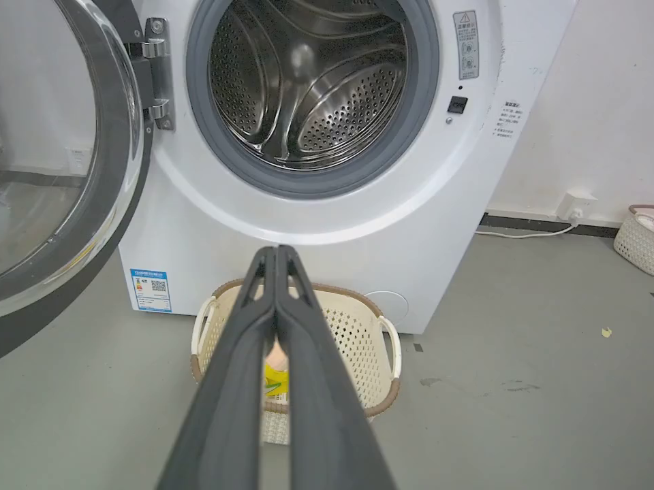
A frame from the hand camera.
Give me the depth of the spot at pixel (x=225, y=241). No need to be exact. about 56cm
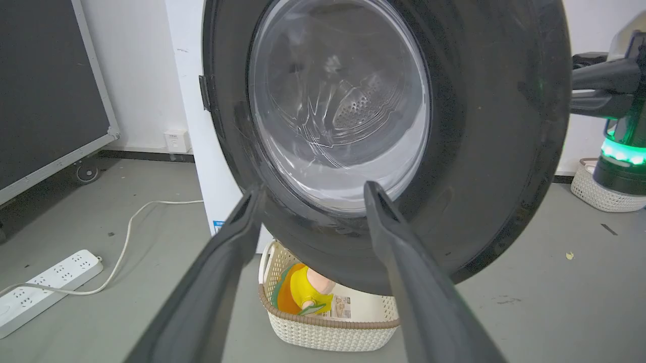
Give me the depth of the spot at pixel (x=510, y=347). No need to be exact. about 52cm
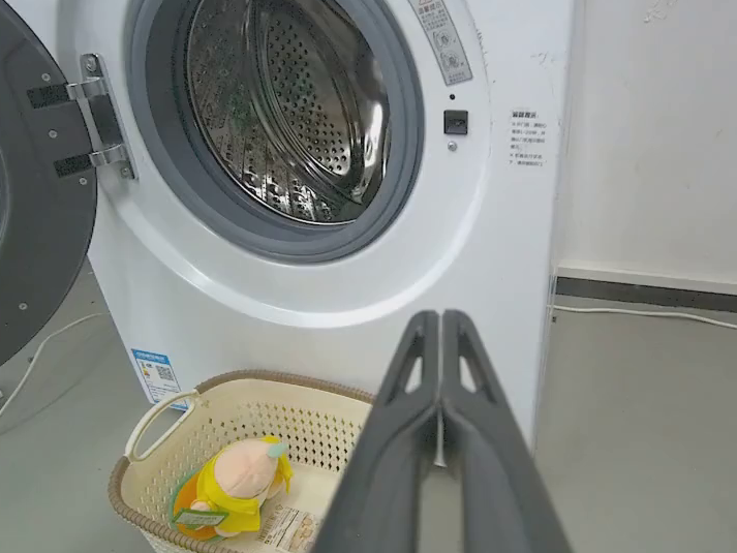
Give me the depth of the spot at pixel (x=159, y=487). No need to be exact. about 62cm
